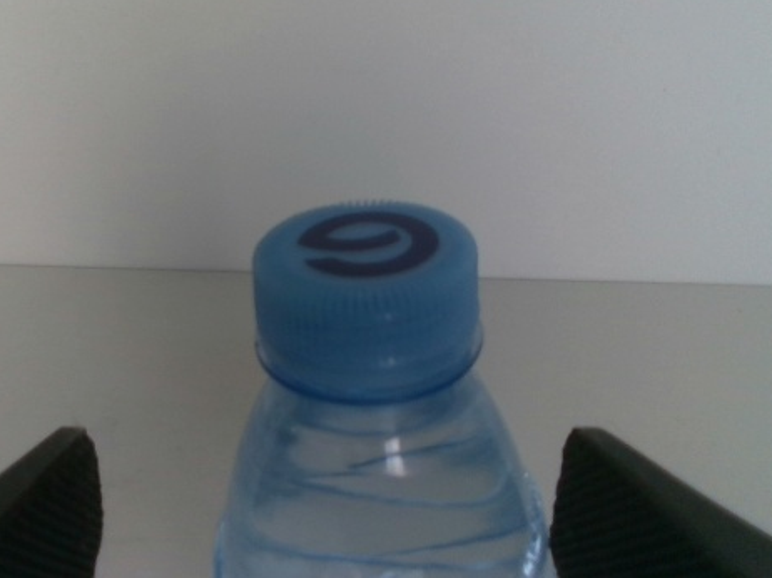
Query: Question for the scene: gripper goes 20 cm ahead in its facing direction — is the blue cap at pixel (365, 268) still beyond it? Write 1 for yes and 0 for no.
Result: 1
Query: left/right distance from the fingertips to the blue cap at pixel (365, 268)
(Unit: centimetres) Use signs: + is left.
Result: -3.3
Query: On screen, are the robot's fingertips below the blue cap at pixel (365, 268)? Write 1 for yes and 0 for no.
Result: 1
